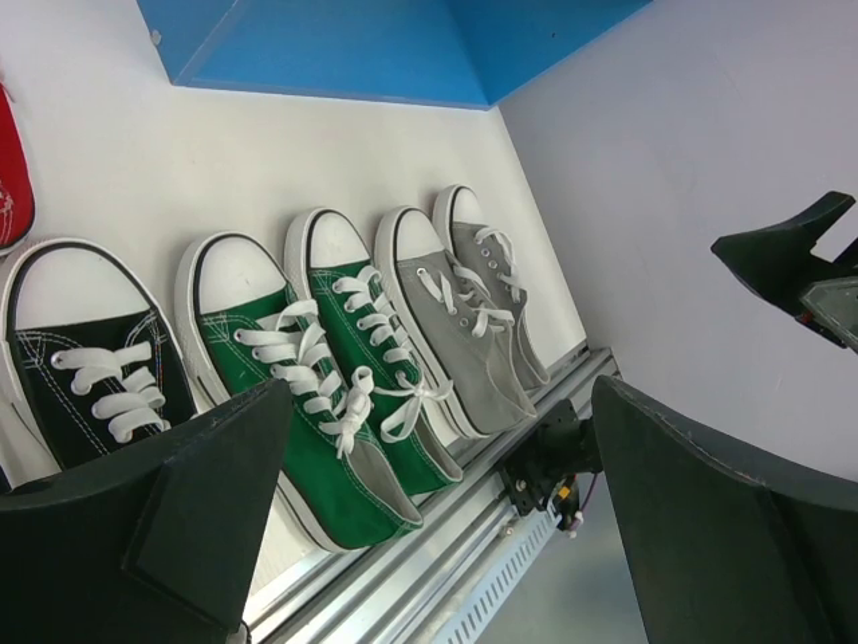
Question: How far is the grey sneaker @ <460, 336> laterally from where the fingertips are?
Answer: Just about 21 mm to the right.

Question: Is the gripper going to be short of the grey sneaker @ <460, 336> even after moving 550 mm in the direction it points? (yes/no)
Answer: No

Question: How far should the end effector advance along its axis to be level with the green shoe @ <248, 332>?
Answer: Still 138 mm.

